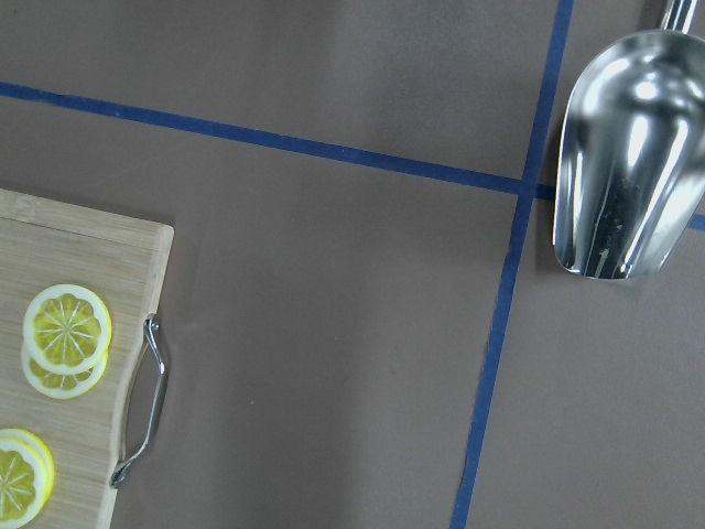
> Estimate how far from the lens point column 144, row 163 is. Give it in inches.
The depth is 14.1 inches.
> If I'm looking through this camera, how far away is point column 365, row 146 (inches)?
It's roughly 13.7 inches from the lens.
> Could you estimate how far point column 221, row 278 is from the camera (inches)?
Roughly 13.9 inches from the viewpoint.
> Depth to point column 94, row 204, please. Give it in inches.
Close to 14.1 inches.
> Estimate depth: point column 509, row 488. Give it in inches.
About 13.3 inches.
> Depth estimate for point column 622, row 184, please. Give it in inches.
I'd estimate 12.2 inches.
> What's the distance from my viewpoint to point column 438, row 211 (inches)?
About 13.6 inches.
